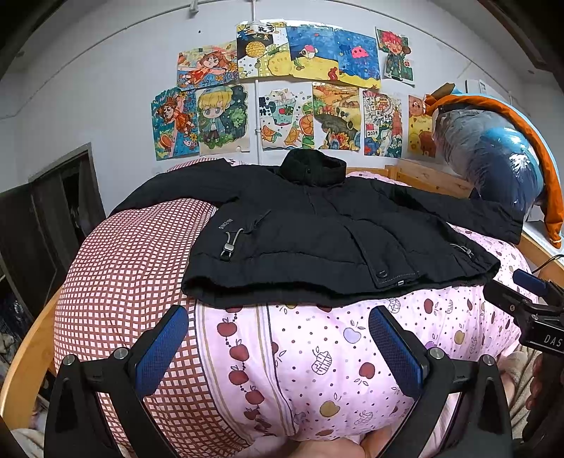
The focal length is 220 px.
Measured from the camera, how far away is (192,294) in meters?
0.201

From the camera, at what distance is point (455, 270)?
0.749 ft

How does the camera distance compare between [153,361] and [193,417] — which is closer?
[153,361]

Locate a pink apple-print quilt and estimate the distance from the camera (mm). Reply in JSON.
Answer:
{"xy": [317, 359], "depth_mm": 180}

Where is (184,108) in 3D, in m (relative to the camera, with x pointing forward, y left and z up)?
(0.840, 0.462, 0.667)

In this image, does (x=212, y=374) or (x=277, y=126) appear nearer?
(x=212, y=374)

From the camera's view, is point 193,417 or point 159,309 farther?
point 159,309

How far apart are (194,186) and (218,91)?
27.39 inches

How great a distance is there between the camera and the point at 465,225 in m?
0.399

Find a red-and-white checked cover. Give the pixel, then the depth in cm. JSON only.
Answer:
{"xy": [130, 268], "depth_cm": 24.0}

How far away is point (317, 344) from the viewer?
7.42 inches

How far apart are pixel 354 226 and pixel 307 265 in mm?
138

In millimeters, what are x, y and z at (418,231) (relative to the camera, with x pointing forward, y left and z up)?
(297, -224, 21)

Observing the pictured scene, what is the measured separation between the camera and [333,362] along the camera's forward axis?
17.9cm

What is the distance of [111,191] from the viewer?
96.3 centimetres

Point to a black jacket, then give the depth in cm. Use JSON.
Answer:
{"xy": [317, 235], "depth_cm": 27.5}

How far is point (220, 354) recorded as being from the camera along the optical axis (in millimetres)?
176

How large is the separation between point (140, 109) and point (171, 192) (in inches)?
32.50

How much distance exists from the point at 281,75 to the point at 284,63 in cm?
7.1

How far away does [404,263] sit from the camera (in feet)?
0.773
